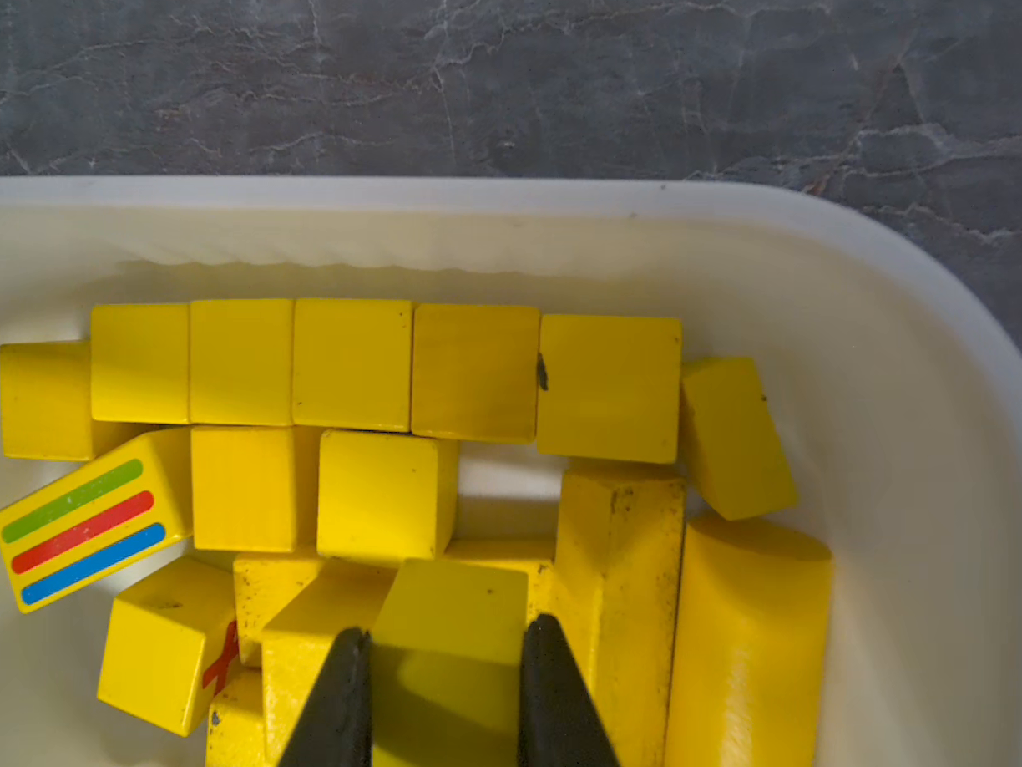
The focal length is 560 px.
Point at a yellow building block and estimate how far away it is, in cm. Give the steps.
Location: (351, 363)
Opposite edges: (293, 362), (409, 366)
Span in pixels = √((409 - 293)² + (366 - 362)²) = 116 px
Real span ≈ 3.0 cm
Distance from the camera = focal length × real span / span in pixels = 560 × 3.0 / 116 = 14.5 cm
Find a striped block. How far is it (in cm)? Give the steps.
Location: (88, 532)
Opposite edges: (4, 562), (189, 474)
Span in pixels = √((189 - 4)² + (562 - 474)²) = 205 px
Real span ≈ 5.9 cm
Distance from the camera = focal length × real span / span in pixels = 560 × 5.9 / 205 = 16.1 cm
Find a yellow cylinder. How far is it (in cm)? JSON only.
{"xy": [749, 684], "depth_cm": 11.9}
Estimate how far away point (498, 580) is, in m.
0.103
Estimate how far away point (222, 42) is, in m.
0.184
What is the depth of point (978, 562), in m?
0.092
